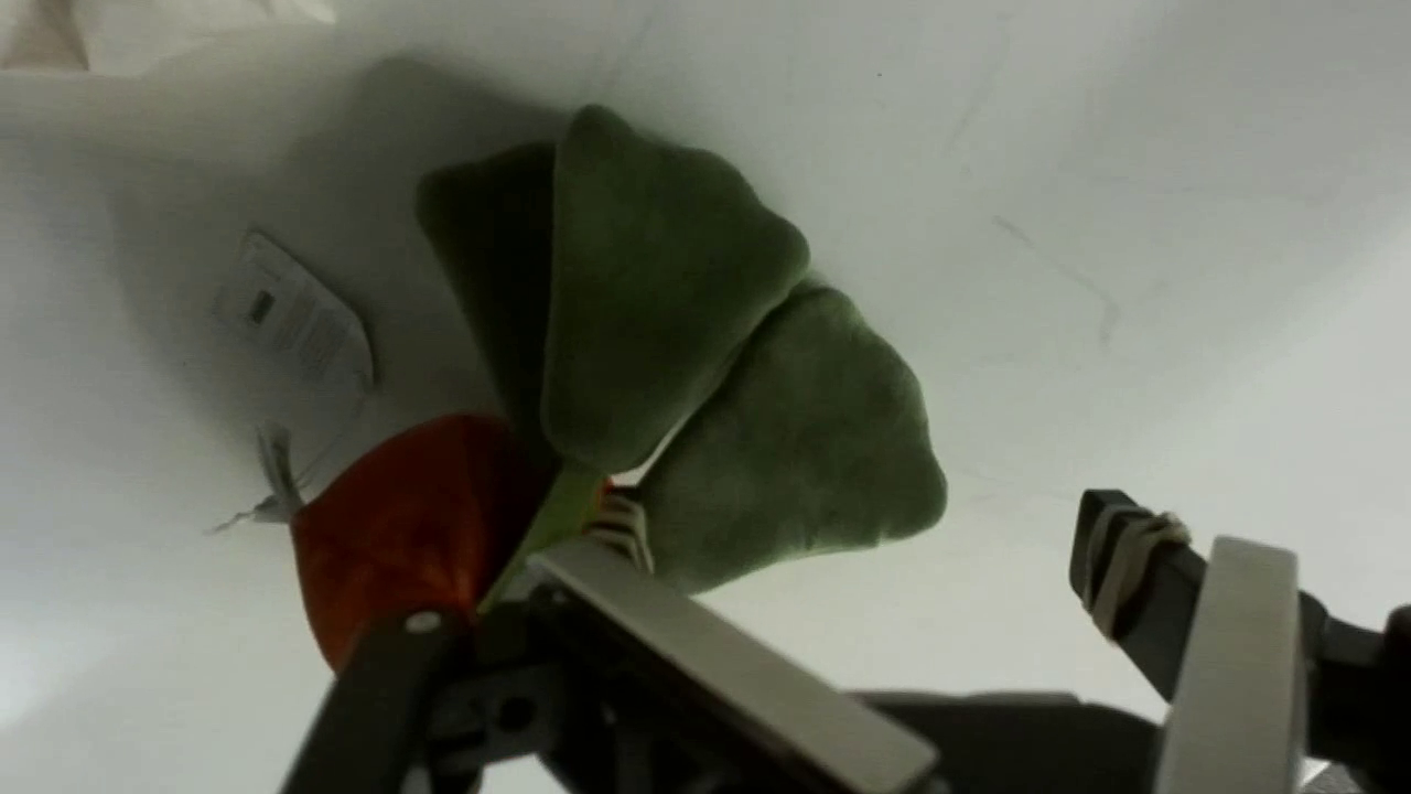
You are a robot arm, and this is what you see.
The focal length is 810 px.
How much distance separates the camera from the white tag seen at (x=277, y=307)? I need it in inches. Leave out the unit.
9.5
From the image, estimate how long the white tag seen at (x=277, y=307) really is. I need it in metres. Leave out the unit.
0.053
